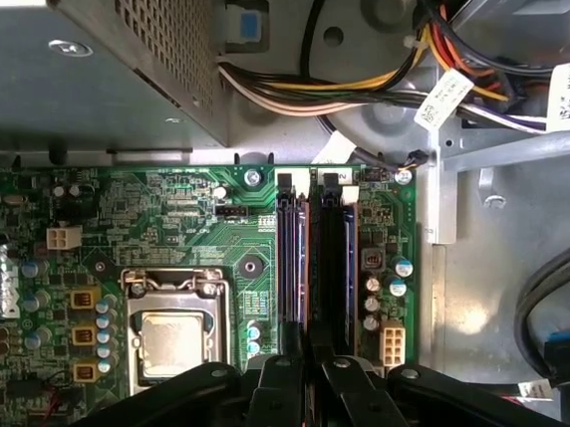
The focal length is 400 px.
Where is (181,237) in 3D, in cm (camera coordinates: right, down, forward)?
(-5.0, 1.2, 19.1)

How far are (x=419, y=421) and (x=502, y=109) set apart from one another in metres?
0.137

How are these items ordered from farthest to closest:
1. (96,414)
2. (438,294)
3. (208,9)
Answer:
1. (438,294)
2. (208,9)
3. (96,414)

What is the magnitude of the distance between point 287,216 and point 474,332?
0.126 metres

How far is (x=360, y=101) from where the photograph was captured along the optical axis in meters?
0.189

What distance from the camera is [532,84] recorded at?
17.9 cm

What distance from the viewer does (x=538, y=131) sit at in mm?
172

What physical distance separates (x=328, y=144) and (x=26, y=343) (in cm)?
17.6

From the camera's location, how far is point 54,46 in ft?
0.198

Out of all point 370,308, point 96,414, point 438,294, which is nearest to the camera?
point 96,414

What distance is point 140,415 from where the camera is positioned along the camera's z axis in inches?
3.24

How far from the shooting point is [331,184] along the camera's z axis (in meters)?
0.174

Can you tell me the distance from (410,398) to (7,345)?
0.197 meters

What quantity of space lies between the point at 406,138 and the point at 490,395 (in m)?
0.133

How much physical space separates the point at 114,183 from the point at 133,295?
55 mm

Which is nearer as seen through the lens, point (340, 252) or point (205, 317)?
point (340, 252)

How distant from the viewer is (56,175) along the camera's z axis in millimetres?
190

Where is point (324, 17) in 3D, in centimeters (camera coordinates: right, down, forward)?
(2.0, -9.8, 19.6)

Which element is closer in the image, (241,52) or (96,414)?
(96,414)

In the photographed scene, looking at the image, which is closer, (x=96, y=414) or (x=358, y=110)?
(x=96, y=414)

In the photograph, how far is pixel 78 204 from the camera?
0.189m

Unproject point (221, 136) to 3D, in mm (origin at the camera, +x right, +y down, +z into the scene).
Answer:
(-29, -35, 177)

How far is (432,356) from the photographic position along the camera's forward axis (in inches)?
8.20
